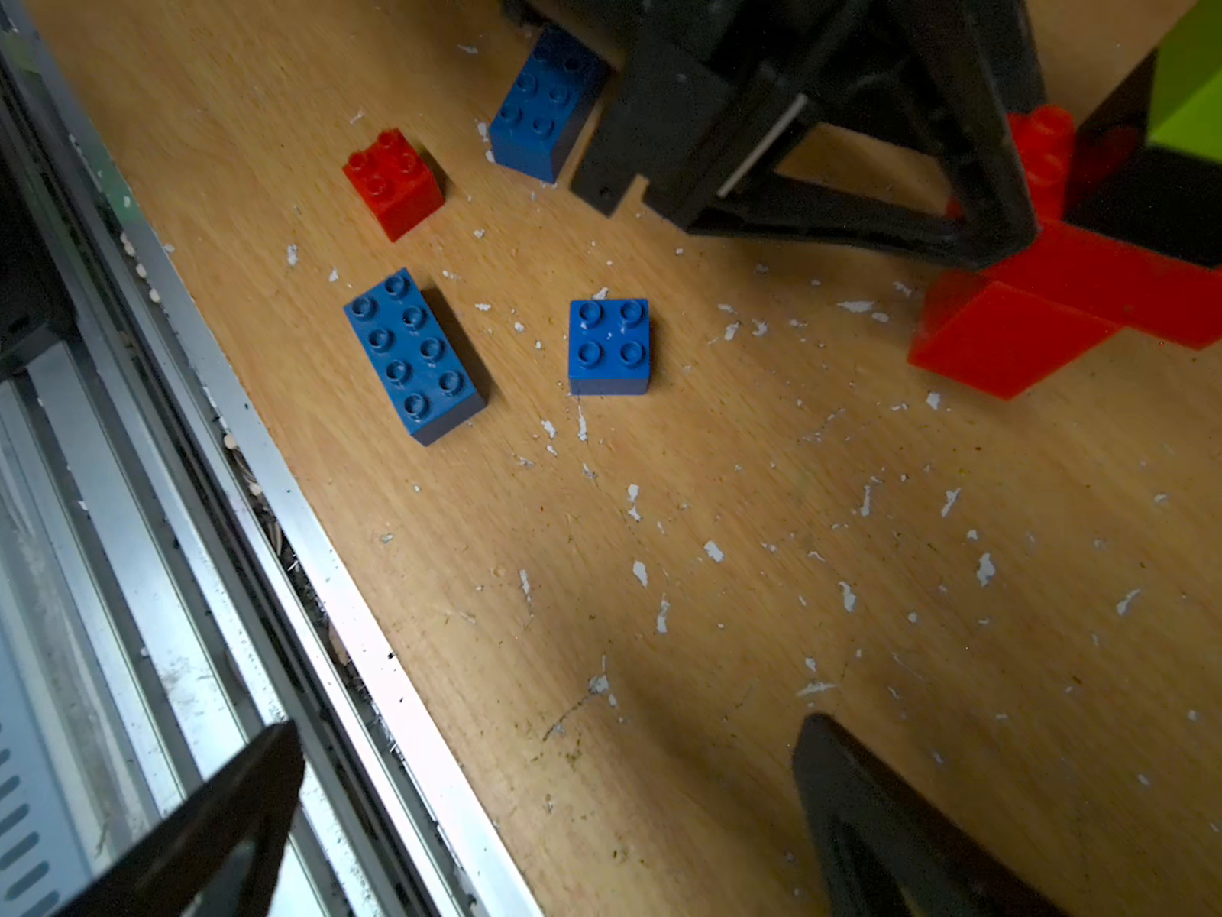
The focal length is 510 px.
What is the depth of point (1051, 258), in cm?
13.1
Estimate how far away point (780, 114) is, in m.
0.113
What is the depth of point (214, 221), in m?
0.260
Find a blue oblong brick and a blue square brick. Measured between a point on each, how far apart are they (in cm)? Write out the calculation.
Blue oblong brick: pixel (412, 355), depth ≈ 20.9 cm
Blue square brick: pixel (610, 346), depth ≈ 20.0 cm
Difference in the image plane ≈ 7.9 cm
Depth difference = 20.9 − 20.0 = 0.9 cm
Straight-line distance = √(difference in the image plane² + depth difference²) = √(7.9² + 0.9²) = 8.0 cm
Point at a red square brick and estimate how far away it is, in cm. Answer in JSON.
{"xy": [392, 183], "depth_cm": 22.8}
